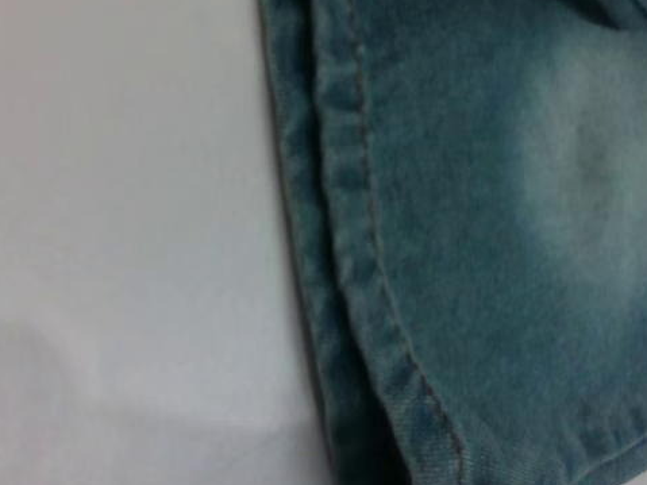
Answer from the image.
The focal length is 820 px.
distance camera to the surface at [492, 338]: 23.5 cm
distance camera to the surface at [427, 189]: 21.4 cm
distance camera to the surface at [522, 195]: 24.9 cm
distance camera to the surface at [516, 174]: 24.7 cm
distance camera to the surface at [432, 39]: 21.5 cm
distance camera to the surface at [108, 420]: 14.7 cm
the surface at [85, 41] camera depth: 14.4 cm
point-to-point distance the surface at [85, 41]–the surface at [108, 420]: 6.8 cm
